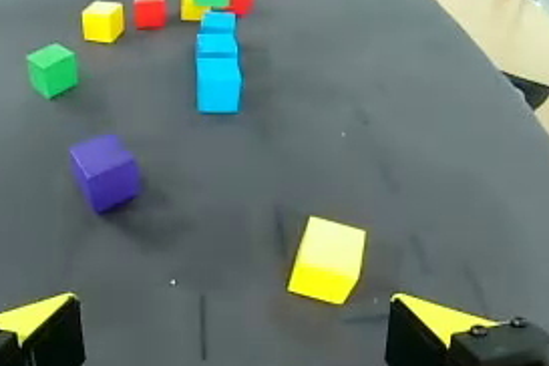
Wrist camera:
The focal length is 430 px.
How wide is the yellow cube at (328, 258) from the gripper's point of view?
32 mm
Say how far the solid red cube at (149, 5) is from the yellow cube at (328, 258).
314 mm
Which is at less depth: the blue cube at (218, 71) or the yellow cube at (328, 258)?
the yellow cube
